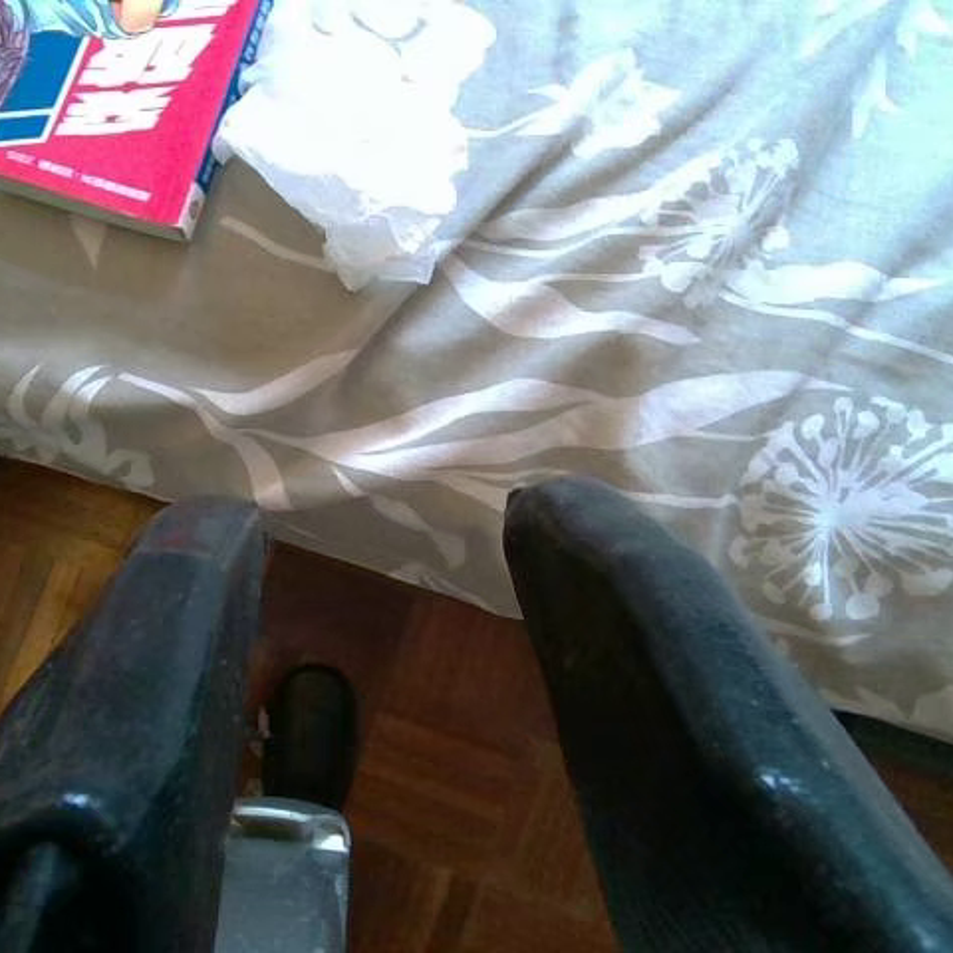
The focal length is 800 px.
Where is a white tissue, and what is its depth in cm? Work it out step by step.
Position in the image: (344, 120)
Endpoints: (232, 107), (466, 158)
Size in the image = √((466 − 232)² + (158 − 107)²) = 239 px
True size ≈ 7.8 cm
Distance from the camera = focal length × true size / size in the image = 800 × 7.8 / 239 = 26.1 cm
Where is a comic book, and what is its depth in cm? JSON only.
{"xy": [84, 108], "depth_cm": 25.8}
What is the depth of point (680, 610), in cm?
6.6
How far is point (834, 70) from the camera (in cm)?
26.8
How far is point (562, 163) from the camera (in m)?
0.27
